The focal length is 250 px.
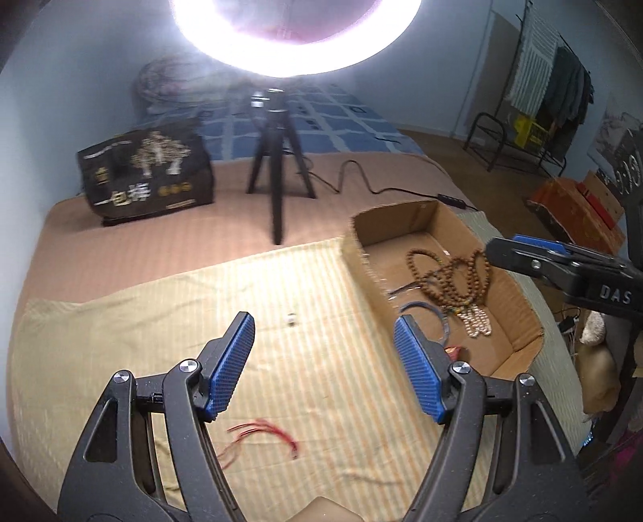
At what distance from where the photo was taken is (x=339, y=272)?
315mm

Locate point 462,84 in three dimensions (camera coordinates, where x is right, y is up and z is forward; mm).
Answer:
(1136, 1369, 1407)

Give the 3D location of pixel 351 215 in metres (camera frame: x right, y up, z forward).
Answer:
(0.049, 0.063, 0.400)

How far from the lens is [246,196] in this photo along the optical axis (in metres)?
0.406

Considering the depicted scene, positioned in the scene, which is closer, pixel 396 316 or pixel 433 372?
pixel 433 372

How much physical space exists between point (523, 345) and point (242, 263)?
0.392m

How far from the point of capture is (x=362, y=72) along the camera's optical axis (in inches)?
50.97

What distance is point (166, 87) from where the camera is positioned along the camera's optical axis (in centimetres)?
67.5

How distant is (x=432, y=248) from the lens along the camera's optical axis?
35.2 centimetres

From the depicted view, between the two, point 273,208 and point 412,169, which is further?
point 412,169

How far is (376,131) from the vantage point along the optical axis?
27.83 inches

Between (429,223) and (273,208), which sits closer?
(273,208)

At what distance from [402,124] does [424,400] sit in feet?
6.545

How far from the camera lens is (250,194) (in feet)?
1.353

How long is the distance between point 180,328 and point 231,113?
770 millimetres

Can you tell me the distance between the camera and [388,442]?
0.606 feet

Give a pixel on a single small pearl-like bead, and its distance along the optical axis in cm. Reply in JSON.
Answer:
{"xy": [290, 319], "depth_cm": 26.7}

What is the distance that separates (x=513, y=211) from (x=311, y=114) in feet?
4.180

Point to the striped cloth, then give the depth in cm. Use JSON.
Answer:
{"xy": [161, 321], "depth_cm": 23.9}
